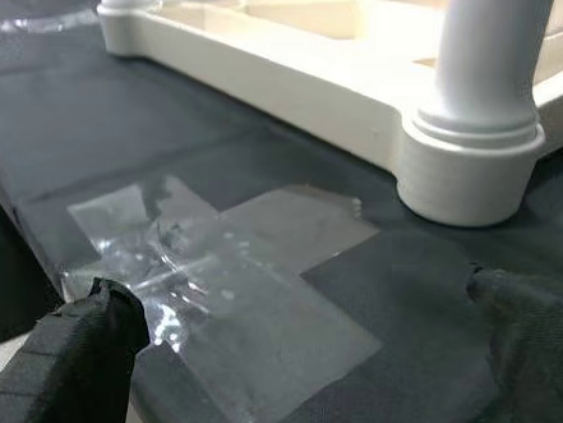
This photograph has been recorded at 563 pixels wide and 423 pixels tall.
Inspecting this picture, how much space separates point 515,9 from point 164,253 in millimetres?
162

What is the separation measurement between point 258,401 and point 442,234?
4.41 inches

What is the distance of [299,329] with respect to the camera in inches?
6.94

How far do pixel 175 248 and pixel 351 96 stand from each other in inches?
4.69

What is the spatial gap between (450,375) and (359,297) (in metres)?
0.044

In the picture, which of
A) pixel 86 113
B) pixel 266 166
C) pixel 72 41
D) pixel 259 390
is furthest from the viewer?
pixel 72 41

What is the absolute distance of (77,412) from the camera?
7.1cm

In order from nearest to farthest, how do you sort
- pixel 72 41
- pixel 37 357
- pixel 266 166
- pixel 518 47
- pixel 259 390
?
pixel 37 357
pixel 259 390
pixel 518 47
pixel 266 166
pixel 72 41

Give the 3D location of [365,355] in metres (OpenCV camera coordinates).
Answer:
(0.027, 0.047, 0.165)

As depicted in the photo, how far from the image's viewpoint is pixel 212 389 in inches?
6.16

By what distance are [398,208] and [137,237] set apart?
11.8 cm

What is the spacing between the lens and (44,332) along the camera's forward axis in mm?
76

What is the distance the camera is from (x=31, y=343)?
7.4 cm

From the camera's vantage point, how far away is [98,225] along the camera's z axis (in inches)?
9.25

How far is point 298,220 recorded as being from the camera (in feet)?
0.764

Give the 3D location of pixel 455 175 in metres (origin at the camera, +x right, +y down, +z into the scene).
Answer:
(0.071, -0.014, 0.213)

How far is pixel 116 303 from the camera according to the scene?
0.091 meters

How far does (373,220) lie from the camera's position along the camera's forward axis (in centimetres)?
23.1

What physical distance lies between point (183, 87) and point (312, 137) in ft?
0.409

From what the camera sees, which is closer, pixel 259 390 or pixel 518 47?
pixel 259 390

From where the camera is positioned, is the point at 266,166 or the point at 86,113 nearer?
the point at 266,166

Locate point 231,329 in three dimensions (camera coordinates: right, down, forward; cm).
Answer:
(-1.7, 4.1, 17.8)

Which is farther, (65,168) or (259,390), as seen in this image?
(65,168)
